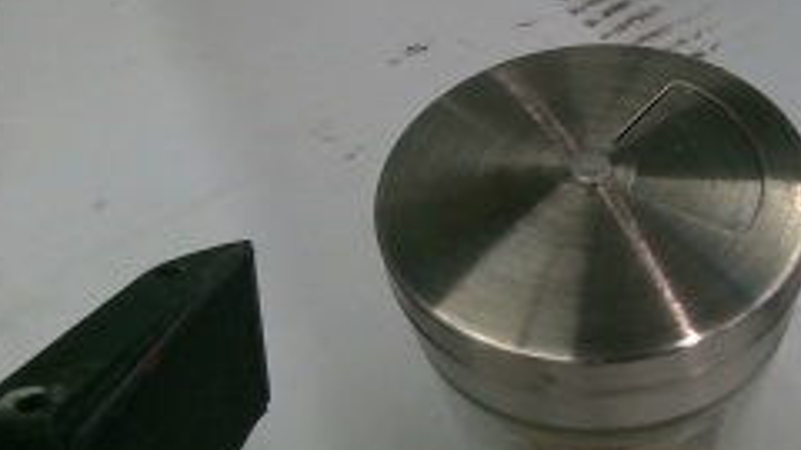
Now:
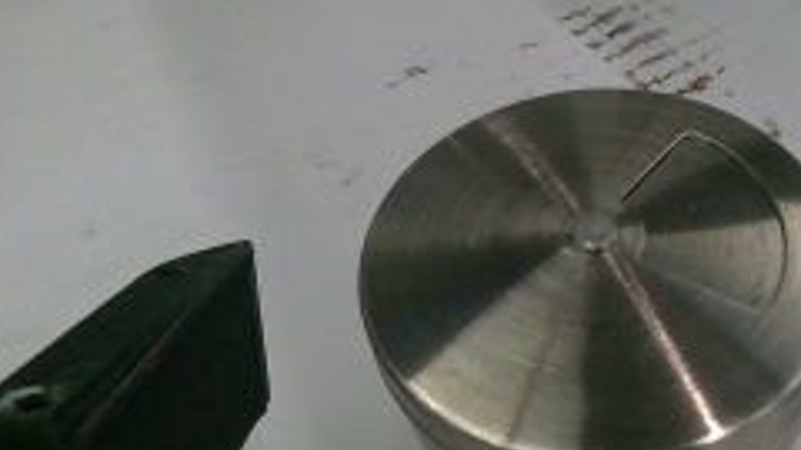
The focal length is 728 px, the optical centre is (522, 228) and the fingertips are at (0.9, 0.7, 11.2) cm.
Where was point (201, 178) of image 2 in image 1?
[209, 152]
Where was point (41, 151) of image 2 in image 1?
[51, 127]
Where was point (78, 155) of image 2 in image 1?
[87, 130]
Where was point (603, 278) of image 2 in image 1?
[597, 208]
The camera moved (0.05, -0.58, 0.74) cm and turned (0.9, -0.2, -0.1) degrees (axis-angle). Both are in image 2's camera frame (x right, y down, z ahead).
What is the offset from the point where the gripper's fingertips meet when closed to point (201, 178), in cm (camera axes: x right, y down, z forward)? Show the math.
Same point in image 1: (209, 152)
Lens distortion: small
With the camera's turn undone = (209, 152) rotated by (-0.9, 0.2, 0.1) degrees = (213, 163)
Shift in y = 163 - 178 = -15 px
Pixels from centre = 163 - 228 = -65 px
Depth = (focal length * move down - pixels from centre * move ahead) / shift = (728 * (-0.58) - (-65) * 0.74) / (-15) = (-422.24 - (-48.1)) / (-15) = -374.14 / (-15) = 24.9 cm
Right of the camera = (x - centre x) * depth / focal length = (201 - 522) * 24.9 / 728 = -11.0 cm
Down from the camera = (y - centre y) * depth / focal length = (178 - 228) * 24.9 / 728 = -1.7 cm
Offset = (right, down, depth) - fingertips = (-11.0, -1.7, 24.9) - (0.9, 0.7, 11.2) = (-11.9, -2.4, 13.7) cm
Between the fingers? no
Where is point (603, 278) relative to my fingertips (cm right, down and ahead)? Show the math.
Same point in image 1: (597, 208)
Lens distortion: small
With the camera's turn undone = (597, 208) rotated by (-0.9, 0.2, 0.1) degrees = (600, 220)
Shift in y = 220 - 278 = -58 px
Pixels from centre = 220 - 228 = -8 px
Depth = (focal length * move down - pixels from centre * move ahead) / shift = (728 * (-0.58) - (-8) * 0.74) / (-58) = (-422.24 - (-5.92)) / (-58) = -416.32 / (-58) = 7.2 cm
Right of the camera = (x - centre x) * depth / focal length = (603 - 522) * 7.2 / 728 = 0.8 cm
Down from the camera = (y - centre y) * depth / focal length = (278 - 228) * 7.2 / 728 = 0.5 cm
Offset = (right, down, depth) - fingertips = (0.8, 0.5, 7.2) - (0.9, 0.7, 11.2) = (-0.1, -0.2, -4.0) cm
Between the fingers? maybe
